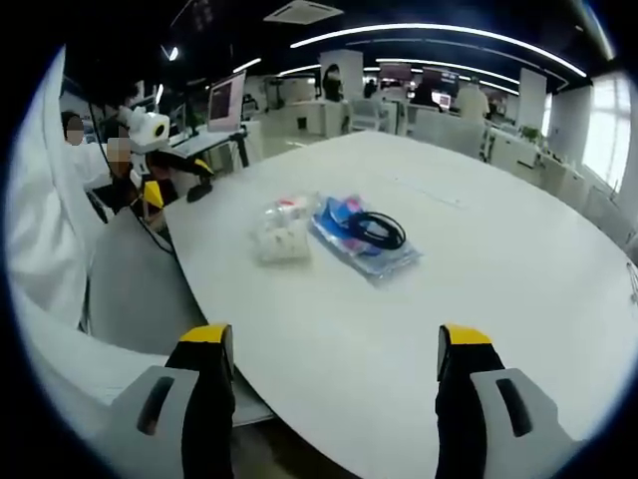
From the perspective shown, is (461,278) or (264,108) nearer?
(461,278)

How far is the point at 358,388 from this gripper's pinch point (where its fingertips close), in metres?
0.143

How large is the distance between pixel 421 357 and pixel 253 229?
40.0 cm

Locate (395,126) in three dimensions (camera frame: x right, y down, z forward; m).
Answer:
(1.173, -1.933, 3.316)

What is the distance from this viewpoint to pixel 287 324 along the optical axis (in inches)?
10.58

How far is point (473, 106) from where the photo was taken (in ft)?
5.940

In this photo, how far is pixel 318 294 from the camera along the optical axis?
1.012 ft

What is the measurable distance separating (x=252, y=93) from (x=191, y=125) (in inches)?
168.51

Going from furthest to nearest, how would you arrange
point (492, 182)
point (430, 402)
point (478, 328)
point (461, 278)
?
point (492, 182), point (461, 278), point (478, 328), point (430, 402)

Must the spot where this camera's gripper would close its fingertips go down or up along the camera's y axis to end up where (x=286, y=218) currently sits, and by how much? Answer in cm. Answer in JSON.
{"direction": "up", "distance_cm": 8.7}

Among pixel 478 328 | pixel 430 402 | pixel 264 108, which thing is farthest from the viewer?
pixel 264 108

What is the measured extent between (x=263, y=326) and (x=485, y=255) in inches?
16.80

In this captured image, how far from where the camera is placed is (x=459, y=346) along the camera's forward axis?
0.238ft

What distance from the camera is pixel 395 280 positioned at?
1.054ft

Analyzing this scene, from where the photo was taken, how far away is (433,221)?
0.440 m

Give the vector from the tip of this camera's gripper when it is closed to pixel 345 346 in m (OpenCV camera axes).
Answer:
(0.009, 0.088, 0.114)

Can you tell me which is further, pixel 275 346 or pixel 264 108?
pixel 264 108

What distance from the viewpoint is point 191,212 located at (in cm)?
52.2

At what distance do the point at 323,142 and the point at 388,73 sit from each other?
308.9 cm

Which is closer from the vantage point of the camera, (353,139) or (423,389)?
(423,389)

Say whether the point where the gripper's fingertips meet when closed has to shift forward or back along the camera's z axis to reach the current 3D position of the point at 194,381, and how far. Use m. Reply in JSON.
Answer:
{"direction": "back", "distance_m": 0.075}

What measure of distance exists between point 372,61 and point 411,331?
5.609 m

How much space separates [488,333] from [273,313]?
12.81 inches

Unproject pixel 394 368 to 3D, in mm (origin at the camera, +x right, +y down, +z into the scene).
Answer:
(79, 164, 211)

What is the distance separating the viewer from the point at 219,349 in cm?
7.4

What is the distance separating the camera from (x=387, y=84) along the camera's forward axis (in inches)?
114.11

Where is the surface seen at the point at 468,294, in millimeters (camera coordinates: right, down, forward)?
(226, 100, 282)
